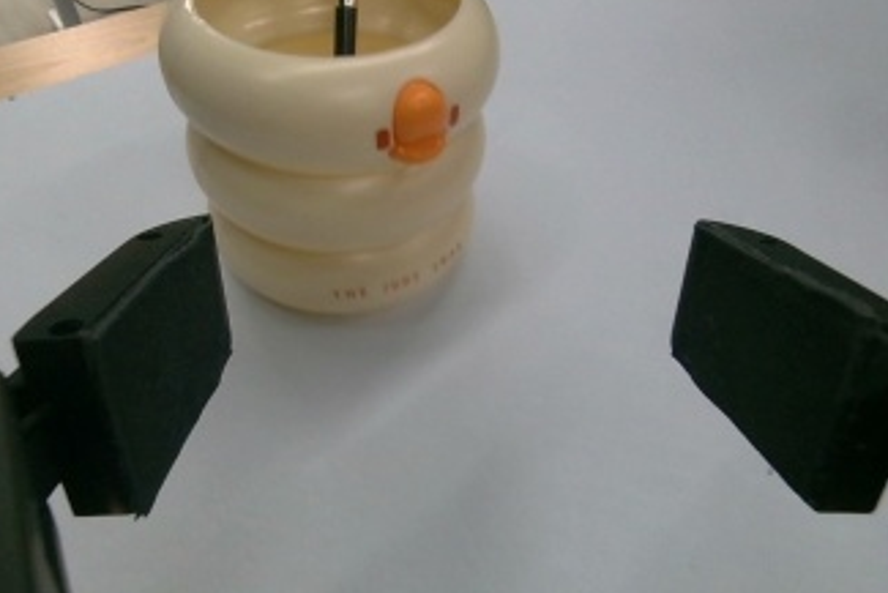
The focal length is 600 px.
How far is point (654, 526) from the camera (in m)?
0.18
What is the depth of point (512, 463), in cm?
19.0
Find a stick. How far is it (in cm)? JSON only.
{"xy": [345, 15], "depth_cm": 18.9}
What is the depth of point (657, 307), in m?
0.23
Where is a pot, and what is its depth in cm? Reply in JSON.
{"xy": [331, 146], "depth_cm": 15.6}
